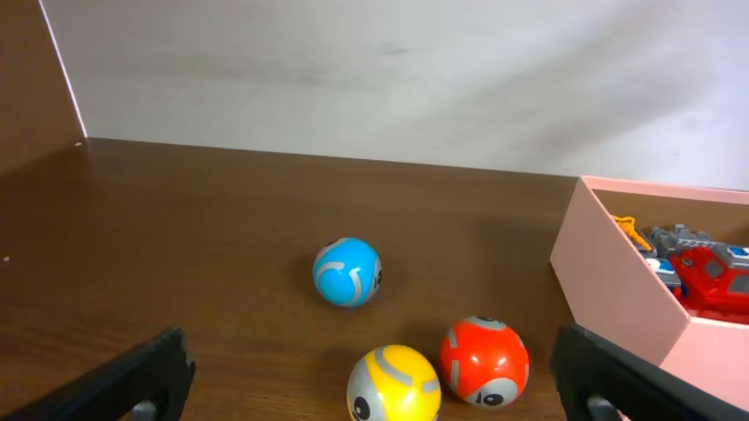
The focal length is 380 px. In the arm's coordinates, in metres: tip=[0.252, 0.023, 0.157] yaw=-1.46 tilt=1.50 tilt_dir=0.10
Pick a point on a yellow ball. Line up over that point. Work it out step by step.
Yellow ball: pixel (393, 393)
Going straight down, the gripper lands: below the image
Offset right in the image ~ 0.018 m
Offset up in the image ~ 0.070 m
Image right, in the arm's axes = (cos(yaw), sin(yaw)) = (cos(-1.46), sin(-1.46)) = (0.111, -0.994)
Image up, in the arm's axes = (-sin(yaw), cos(yaw)) = (0.994, 0.111)
Move = offset right * image right + offset up * image up = 0.018 * (0.111, -0.994) + 0.070 * (0.994, 0.111) = (0.072, -0.010) m
Goal = tip + move = (0.252, 0.023) + (0.072, -0.010) = (0.324, 0.013) m
Length of the move = sqrt(0.072**2 + (-0.010)**2) = 0.073 m
Lined up before the move (within 0.02 m)? 0.073 >= 0.02, so no
